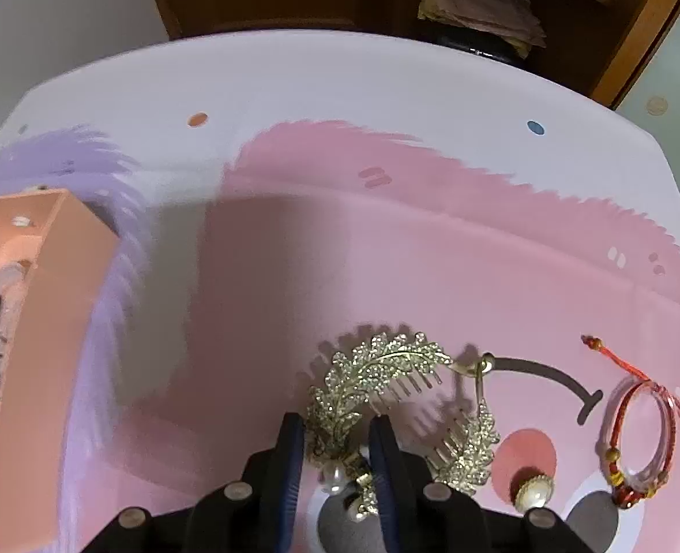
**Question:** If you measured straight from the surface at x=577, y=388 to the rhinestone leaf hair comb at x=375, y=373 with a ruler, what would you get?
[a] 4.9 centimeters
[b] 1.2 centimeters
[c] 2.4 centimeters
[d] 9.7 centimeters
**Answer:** d

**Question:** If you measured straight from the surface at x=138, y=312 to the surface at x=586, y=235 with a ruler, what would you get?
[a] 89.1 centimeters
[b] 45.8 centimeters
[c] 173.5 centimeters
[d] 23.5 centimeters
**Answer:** d

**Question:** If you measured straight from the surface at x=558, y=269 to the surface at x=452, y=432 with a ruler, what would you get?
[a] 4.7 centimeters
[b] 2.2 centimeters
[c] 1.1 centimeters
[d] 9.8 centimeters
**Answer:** d

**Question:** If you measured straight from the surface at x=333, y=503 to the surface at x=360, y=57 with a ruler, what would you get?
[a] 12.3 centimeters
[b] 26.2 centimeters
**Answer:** b

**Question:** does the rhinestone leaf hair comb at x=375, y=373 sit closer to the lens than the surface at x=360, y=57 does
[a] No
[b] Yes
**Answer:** b

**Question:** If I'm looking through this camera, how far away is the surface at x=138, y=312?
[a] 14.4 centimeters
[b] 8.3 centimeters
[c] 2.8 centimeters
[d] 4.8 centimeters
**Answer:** a

